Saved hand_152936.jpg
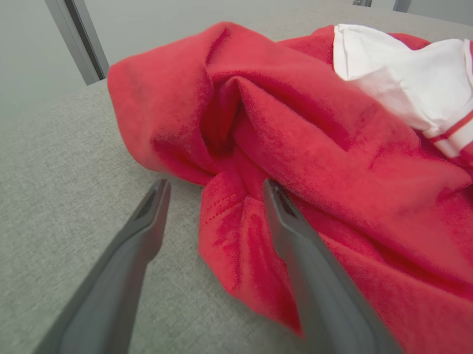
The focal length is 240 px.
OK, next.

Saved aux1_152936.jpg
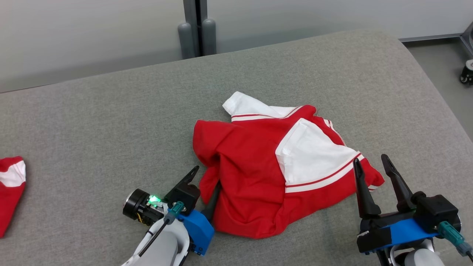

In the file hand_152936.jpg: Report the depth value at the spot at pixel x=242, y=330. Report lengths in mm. ~97 millimetres
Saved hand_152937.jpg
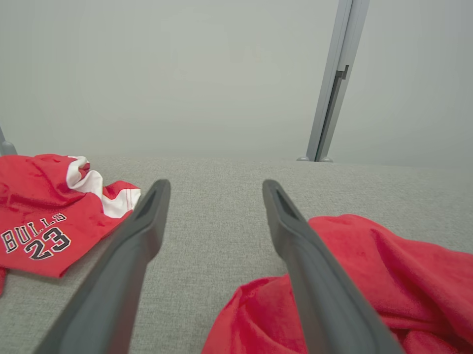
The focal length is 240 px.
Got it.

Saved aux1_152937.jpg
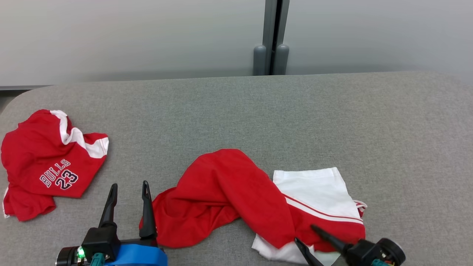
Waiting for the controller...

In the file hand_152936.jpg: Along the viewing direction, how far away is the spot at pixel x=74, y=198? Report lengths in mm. ~140 millimetres
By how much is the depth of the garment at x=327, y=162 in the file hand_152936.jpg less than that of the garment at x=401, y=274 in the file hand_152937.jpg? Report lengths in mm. 77 millimetres
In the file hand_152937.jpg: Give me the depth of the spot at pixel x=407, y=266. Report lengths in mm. ~167 millimetres
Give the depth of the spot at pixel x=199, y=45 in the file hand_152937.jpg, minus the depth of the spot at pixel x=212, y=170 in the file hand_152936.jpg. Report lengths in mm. 474 millimetres
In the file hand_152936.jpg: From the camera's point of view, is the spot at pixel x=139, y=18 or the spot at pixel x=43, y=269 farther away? the spot at pixel x=139, y=18
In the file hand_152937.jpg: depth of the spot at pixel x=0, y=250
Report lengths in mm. ~208 millimetres
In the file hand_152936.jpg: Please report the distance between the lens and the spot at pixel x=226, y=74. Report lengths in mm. ~94 millimetres
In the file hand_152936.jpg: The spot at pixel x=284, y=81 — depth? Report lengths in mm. ~97 millimetres
